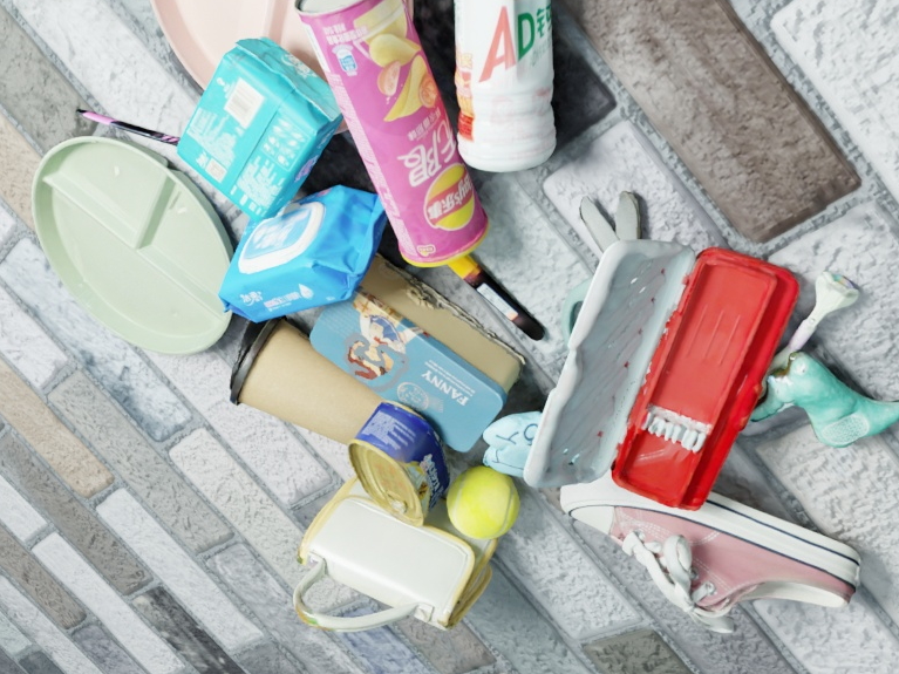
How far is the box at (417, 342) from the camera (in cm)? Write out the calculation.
Edges: (330, 305), (494, 421)
True size: about 16.8 cm
Size in pixels = sqrt((494 - 330)^2 + (421 - 305)^2) = 201 px
Focal length: about 1080 px
Distance from the camera = focal length * true size / size in pixels = 1080 * 16.8 / 201 = 90.3 cm
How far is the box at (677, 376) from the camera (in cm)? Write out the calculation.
Edges: (717, 247), (630, 492)
True size: about 18.5 cm
Size in pixels = sqrt((717 - 630)^2 + (492 - 247)^2) = 260 px
Distance from the camera = focal length * true size / size in pixels = 1080 * 18.5 / 260 = 76.8 cm
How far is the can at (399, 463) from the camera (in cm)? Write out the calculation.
Edges: (358, 431), (446, 492)
True size: about 9.3 cm
Size in pixels = sqrt((446 - 358)^2 + (492 - 431)^2) = 107 px
Distance from the camera = focal length * true size / size in pixels = 1080 * 9.3 / 107 = 93.9 cm
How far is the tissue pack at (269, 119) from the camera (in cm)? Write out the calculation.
Edges: (301, 60), (217, 190)
True size: about 11.8 cm
Size in pixels = sqrt((301 - 217)^2 + (190 - 60)^2) = 155 px
Distance from the camera = focal length * true size / size in pixels = 1080 * 11.8 / 155 = 82.2 cm
